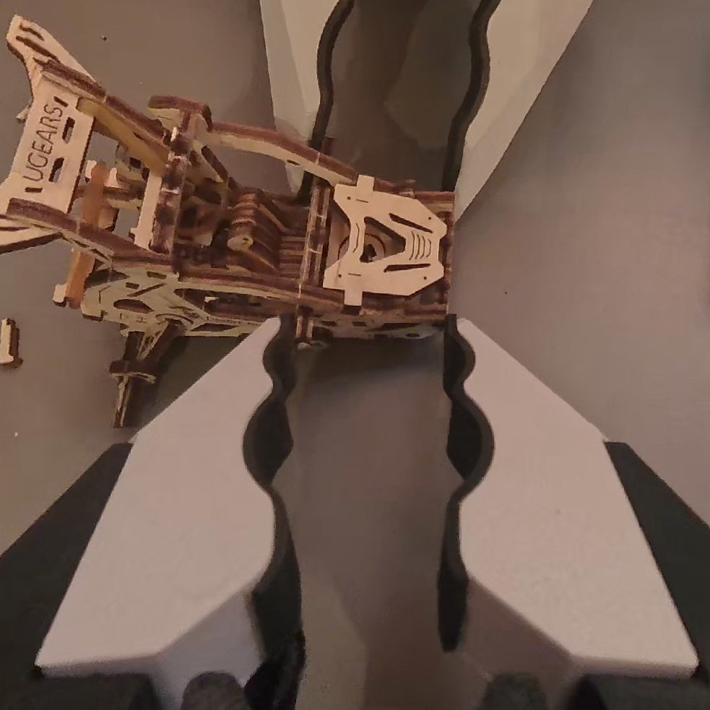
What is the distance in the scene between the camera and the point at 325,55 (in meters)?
0.145

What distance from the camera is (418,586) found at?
14.3cm

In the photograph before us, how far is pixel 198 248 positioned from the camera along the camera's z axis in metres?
0.144

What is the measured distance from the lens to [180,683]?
6.3cm

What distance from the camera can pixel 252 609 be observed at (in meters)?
0.068

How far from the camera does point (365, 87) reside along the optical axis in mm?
196

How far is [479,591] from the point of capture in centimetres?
6.8

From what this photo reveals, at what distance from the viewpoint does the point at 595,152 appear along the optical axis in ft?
0.554

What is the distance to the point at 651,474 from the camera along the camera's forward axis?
0.085 meters
